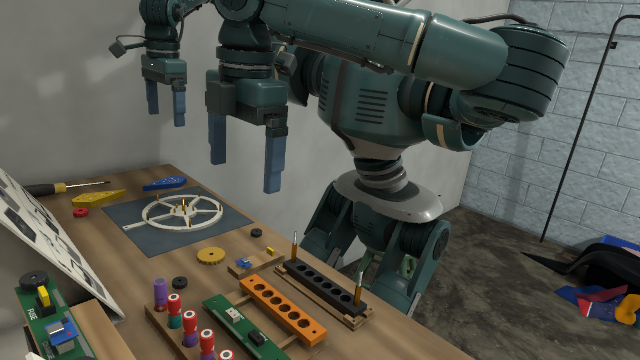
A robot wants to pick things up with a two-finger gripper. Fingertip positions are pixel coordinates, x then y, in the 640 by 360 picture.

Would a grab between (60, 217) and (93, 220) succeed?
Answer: No

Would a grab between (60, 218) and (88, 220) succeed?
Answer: No

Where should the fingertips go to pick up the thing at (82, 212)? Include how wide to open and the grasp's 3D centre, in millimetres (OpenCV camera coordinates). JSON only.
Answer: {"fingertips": [[67, 214], [94, 216]], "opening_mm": 58, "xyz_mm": [-531, 79, 864]}

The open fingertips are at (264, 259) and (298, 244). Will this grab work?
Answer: No

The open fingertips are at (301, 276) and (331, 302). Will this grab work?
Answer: No

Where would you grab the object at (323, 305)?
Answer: [[354, 280], [373, 292]]

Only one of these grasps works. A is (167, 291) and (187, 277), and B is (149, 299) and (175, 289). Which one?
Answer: A

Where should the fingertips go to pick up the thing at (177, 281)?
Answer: [[165, 287], [195, 283]]

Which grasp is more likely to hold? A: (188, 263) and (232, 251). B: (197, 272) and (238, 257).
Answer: A

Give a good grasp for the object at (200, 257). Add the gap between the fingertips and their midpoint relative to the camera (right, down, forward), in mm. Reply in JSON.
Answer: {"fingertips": [[190, 258], [231, 256]], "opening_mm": 78, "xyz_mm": [-213, 152, 764]}

